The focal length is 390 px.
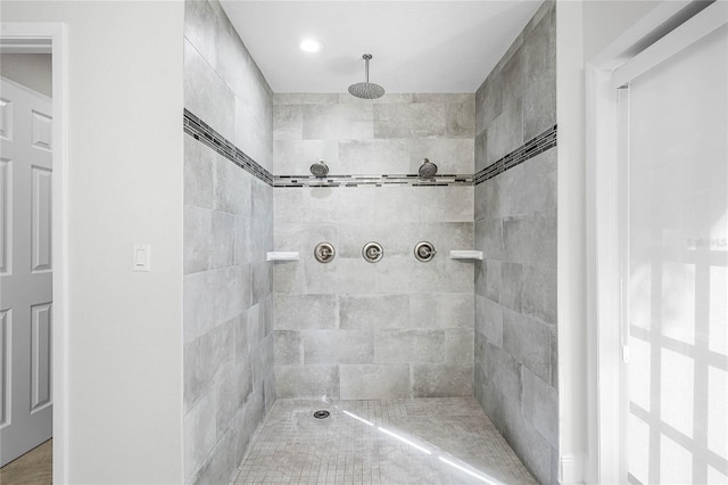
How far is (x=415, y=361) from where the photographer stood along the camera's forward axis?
3133 mm

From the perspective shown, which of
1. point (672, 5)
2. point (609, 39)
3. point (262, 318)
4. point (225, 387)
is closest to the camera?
point (672, 5)

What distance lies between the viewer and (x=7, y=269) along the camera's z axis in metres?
2.29

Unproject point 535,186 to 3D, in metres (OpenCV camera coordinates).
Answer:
(0.90, -0.30, 2.07)

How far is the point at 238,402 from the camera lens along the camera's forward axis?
222cm

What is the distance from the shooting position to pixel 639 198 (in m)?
1.60

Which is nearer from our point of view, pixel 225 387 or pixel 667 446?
pixel 667 446

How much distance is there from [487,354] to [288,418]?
1.49 m

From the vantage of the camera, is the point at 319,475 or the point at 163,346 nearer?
the point at 163,346

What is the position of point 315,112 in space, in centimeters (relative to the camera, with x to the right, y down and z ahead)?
(-38, -103, 310)

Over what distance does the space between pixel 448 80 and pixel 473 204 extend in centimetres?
96

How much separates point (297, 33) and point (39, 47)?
3.98ft

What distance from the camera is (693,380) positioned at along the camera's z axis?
4.43ft

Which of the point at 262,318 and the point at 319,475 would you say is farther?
the point at 262,318

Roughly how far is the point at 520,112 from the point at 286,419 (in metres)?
2.52

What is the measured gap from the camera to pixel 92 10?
155 centimetres

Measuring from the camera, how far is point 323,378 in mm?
3121

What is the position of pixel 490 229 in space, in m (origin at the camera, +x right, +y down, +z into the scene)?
(0.89, -0.09, 2.76)

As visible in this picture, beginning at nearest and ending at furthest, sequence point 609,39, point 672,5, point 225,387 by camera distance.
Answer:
point 672,5 < point 609,39 < point 225,387

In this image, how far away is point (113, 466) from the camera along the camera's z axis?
156 centimetres

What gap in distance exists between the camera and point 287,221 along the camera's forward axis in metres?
3.11

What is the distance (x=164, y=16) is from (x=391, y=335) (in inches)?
97.6

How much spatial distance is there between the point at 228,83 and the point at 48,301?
6.00ft
